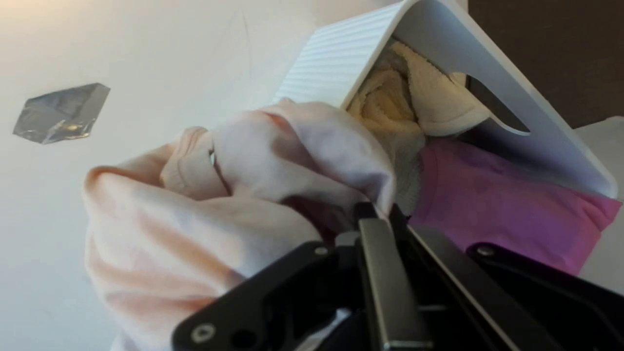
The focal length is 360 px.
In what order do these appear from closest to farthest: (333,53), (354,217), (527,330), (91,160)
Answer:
1. (527,330)
2. (354,217)
3. (333,53)
4. (91,160)

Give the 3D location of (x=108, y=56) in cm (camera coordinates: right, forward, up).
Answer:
(-16.5, 28.9, 9.8)

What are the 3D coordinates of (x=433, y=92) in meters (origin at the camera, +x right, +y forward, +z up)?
(0.101, 0.301, 0.072)

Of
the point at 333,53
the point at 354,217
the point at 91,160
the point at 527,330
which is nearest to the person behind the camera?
the point at 527,330

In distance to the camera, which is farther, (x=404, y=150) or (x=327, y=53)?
(x=404, y=150)

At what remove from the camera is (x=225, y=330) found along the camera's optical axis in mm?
82

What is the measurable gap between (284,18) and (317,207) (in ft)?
0.758

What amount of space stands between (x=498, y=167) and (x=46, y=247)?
16.79 inches

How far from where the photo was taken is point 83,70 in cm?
28.6

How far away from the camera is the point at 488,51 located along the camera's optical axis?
0.227 meters

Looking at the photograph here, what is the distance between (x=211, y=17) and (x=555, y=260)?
15.18 inches

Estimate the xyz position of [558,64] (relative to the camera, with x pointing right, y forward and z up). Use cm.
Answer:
(138.6, 202.8, 63.9)

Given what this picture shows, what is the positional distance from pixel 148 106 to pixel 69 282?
183 mm

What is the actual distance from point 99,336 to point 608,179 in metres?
0.506

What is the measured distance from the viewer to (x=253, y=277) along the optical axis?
103 mm

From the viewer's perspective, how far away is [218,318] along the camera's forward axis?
0.086 m

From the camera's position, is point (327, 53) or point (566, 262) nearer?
point (327, 53)

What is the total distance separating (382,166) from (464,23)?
121mm

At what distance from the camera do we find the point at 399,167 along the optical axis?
0.317 m

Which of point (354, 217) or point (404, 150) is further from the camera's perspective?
point (404, 150)

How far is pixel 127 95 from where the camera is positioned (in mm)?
302

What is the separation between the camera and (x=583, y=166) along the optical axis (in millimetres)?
319

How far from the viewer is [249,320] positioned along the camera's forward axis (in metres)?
0.086
